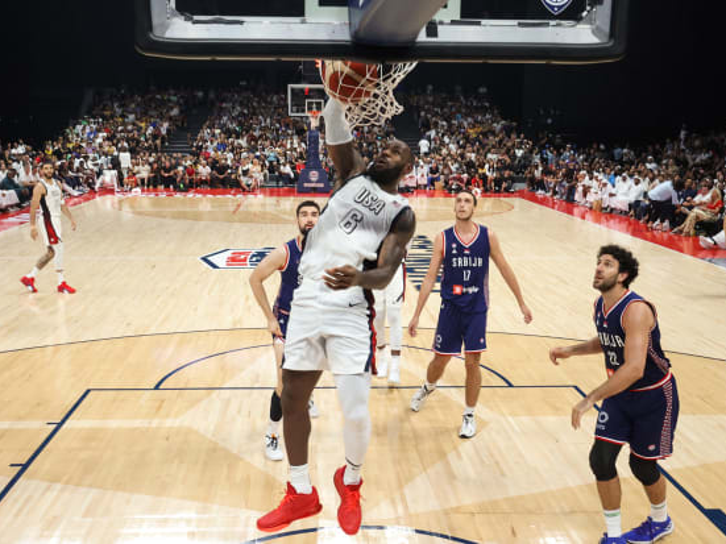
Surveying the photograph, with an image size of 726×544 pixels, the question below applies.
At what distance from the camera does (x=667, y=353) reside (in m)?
7.20

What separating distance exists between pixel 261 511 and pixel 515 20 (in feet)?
11.1

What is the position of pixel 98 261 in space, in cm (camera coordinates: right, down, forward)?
(-450, -18, 1186)

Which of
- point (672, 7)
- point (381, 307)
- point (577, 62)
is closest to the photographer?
point (577, 62)

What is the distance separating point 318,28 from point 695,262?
392 inches

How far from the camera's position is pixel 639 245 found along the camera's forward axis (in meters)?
13.8

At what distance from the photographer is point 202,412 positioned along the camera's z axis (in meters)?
5.51

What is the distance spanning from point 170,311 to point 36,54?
26144 mm

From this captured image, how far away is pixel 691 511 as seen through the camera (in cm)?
407

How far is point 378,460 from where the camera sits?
186 inches

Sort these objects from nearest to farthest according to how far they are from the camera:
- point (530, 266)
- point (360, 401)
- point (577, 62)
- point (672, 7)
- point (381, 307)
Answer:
point (360, 401)
point (577, 62)
point (381, 307)
point (530, 266)
point (672, 7)

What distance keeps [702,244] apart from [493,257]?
33.6ft

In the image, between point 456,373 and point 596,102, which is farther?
point 596,102

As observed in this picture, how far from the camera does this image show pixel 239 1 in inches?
184

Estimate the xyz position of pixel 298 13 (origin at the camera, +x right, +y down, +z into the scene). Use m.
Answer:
(-0.40, -1.61, 4.35)

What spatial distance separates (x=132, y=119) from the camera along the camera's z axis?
30.4 metres

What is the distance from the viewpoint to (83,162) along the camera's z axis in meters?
24.5

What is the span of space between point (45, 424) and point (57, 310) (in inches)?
152

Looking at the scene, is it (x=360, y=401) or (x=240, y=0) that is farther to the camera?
(x=240, y=0)

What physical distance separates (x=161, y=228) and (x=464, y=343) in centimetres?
1184

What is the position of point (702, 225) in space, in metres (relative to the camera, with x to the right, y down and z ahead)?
(6.95, -0.94, 14.26)

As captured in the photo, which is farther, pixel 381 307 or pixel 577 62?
pixel 381 307

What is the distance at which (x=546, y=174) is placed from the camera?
24775mm
